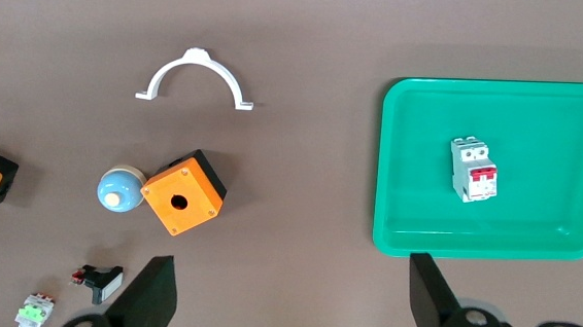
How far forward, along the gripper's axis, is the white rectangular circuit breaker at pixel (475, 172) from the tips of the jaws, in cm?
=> 32.9
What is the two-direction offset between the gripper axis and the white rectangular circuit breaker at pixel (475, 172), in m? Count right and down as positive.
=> [0.210, 0.048]
